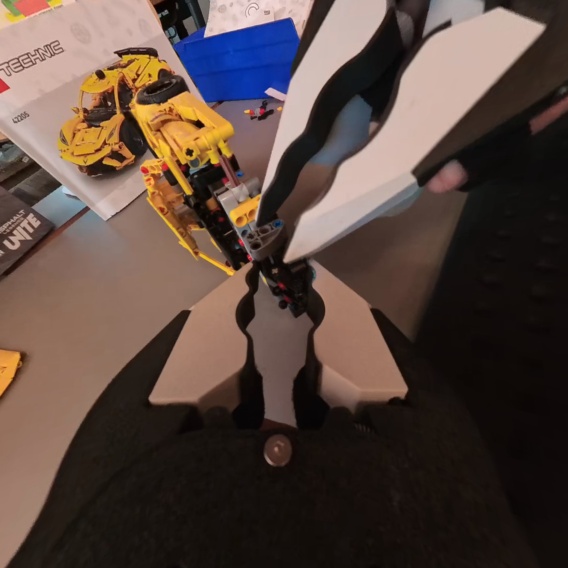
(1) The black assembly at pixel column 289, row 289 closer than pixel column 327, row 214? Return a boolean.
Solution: false
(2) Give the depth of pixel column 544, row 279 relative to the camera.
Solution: Estimated at 5.6 inches.
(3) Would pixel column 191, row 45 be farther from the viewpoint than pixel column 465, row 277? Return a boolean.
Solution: true
